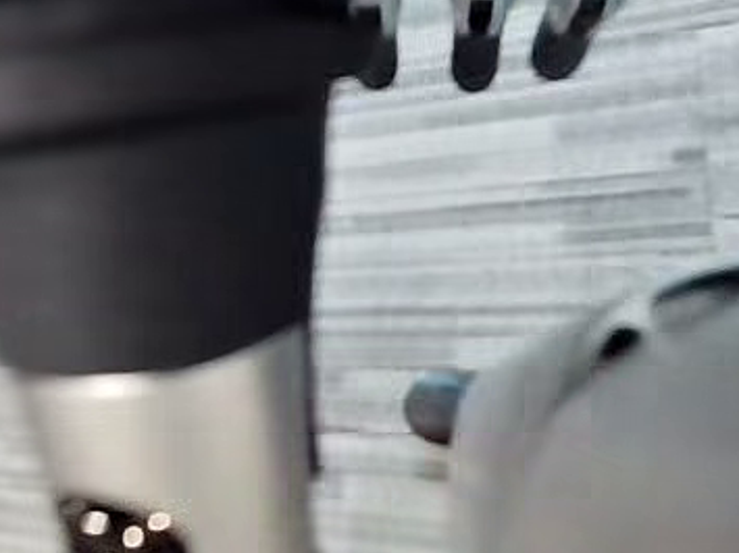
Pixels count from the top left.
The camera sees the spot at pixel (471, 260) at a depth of 690 mm.
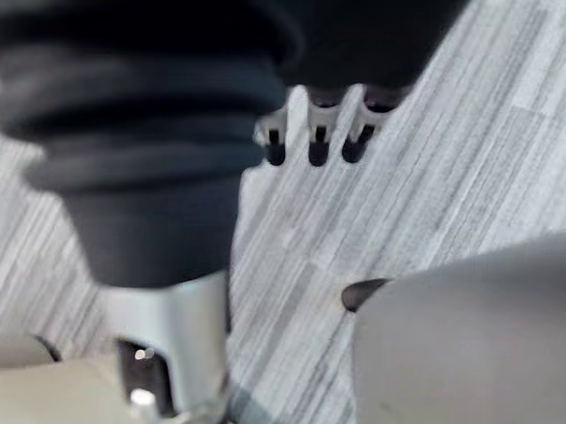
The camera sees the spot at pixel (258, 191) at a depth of 789 mm.
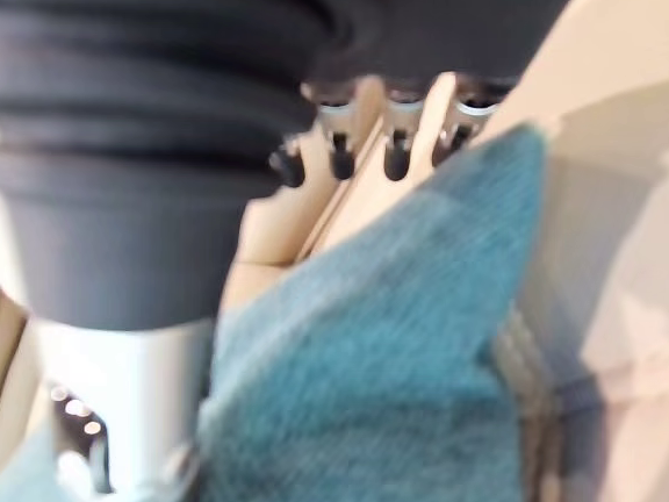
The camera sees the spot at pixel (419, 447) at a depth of 89 mm.
